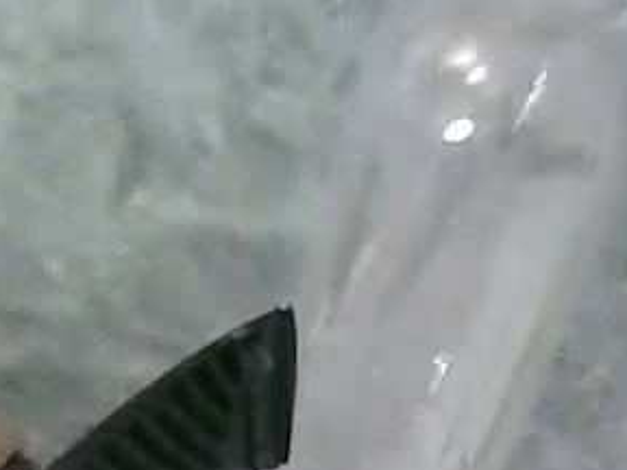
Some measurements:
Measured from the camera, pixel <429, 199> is 16.9 cm away.
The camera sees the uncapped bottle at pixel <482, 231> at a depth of 16.9 cm.
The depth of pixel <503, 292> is 17.4 cm.
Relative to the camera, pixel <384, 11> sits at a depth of 15.5 cm.
